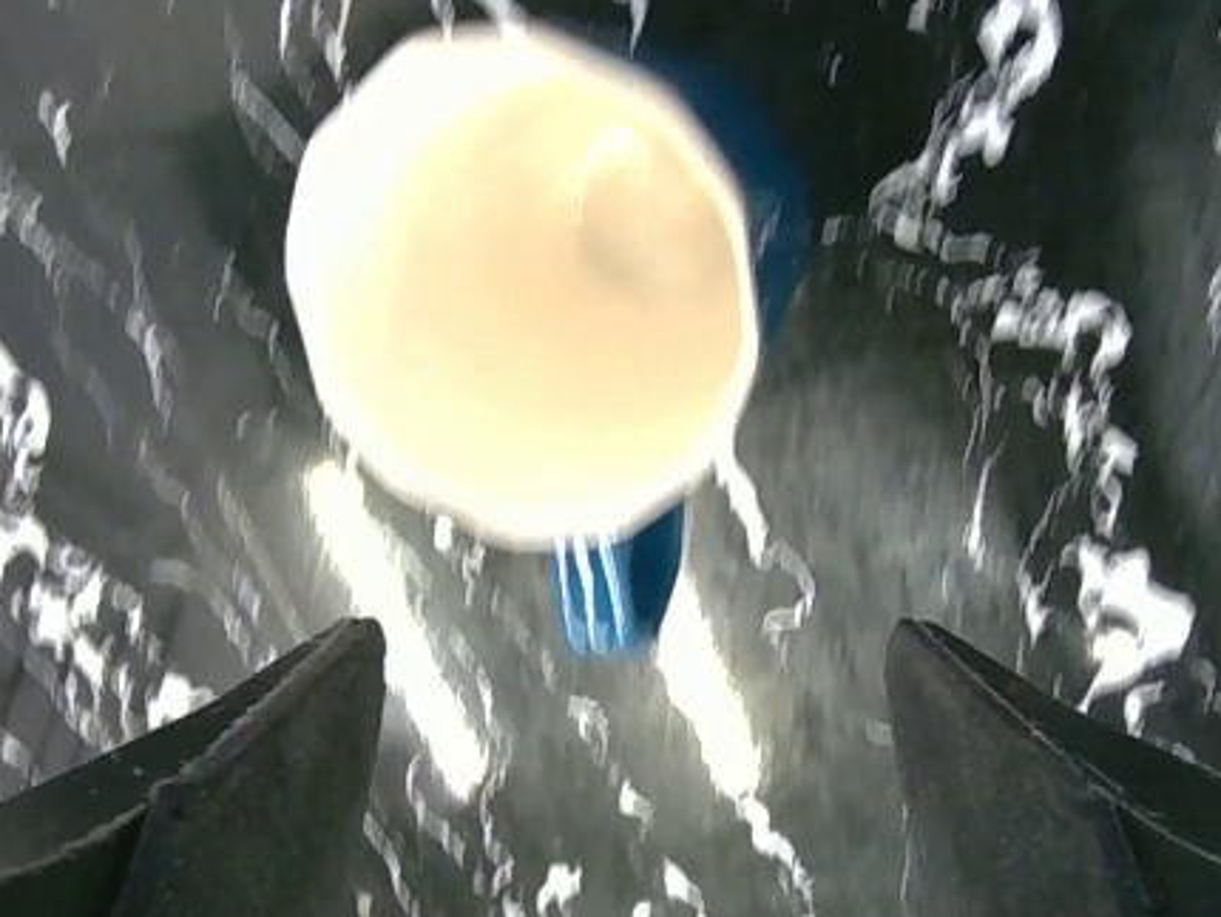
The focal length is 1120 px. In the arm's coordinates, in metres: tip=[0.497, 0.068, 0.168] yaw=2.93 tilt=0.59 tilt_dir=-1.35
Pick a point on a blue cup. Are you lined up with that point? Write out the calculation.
Blue cup: pixel (617, 583)
Spot straight below the gripper: (800, 381)
Error right in the picture ~ -0.019 m
Error up in the picture ~ -0.016 m
Picture right, in the arm's axes = (cos(yaw), sin(yaw)) = (cos(2.93), sin(2.93)) = (-0.978, 0.210)
Picture up, in the arm's axes = (-sin(yaw), cos(yaw)) = (-0.210, -0.978)
Move = error right * picture right + error up * picture up = -0.019 * (-0.978, 0.210) + (-0.016) * (-0.210, -0.978) = (0.022, 0.012) m
Target = tip + move = (0.497, 0.068) + (0.022, 0.012) = (0.519, 0.080) m
Distance to move = sqrt(0.022**2 + 0.012**2) = 0.025 m
Lined up (within 0.02 m)? 0.025 >= 0.02, so no
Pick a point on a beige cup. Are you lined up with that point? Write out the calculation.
Beige cup: pixel (523, 271)
Spot straight below the gripper: (800, 381)
Error right in the picture ~ -0.035 m
Error up in the picture ~ 0.042 m
Picture right, in the arm's axes = (cos(yaw), sin(yaw)) = (cos(2.93), sin(2.93)) = (-0.978, 0.210)
Picture up, in the arm's axes = (-sin(yaw), cos(yaw)) = (-0.210, -0.978)
Move = error right * picture right + error up * picture up = -0.035 * (-0.978, 0.210) + 0.042 * (-0.210, -0.978) = (0.025, -0.048) m
Target = tip + move = (0.497, 0.068) + (0.025, -0.048) = (0.522, 0.020) m
Distance to move = sqrt(0.025**2 + (-0.048)**2) = 0.054 m
Lined up (within 0.02 m)? 0.054 >= 0.02, so no
